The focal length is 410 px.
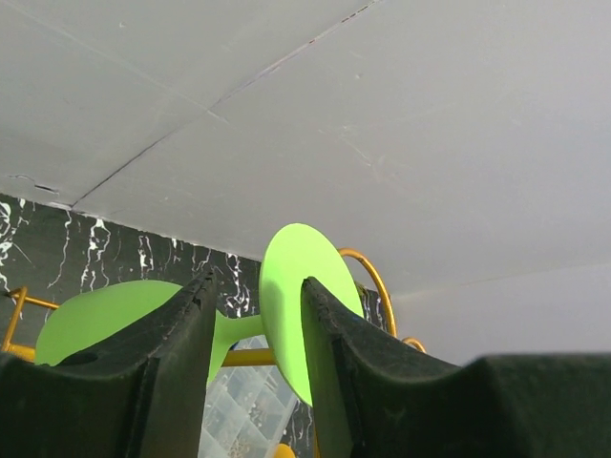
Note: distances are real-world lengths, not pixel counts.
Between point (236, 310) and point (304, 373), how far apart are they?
0.464 meters

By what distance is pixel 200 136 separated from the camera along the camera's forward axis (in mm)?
347

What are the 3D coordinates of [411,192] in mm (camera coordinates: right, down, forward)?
(122, -43, 493)

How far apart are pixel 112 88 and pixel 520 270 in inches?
32.63

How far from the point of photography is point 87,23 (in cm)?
22.9

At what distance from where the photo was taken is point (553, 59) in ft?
1.011

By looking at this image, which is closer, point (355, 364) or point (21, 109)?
point (355, 364)

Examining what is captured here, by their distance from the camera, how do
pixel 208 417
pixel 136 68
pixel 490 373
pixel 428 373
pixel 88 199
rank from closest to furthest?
1. pixel 490 373
2. pixel 428 373
3. pixel 136 68
4. pixel 88 199
5. pixel 208 417

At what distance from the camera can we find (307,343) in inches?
4.84

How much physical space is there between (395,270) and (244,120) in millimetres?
567

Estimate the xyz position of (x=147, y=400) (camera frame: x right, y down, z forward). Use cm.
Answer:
(-2.5, 2.7, 6.1)

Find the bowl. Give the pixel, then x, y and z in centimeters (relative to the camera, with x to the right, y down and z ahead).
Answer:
(99,315), at (-10.9, 4.6, 20.8)

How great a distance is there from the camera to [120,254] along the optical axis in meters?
0.469

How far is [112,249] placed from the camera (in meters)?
0.461

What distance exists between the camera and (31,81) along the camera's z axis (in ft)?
0.864

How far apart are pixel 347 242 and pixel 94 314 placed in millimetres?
468

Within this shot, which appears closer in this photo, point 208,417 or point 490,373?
point 490,373

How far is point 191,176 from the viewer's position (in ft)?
1.327
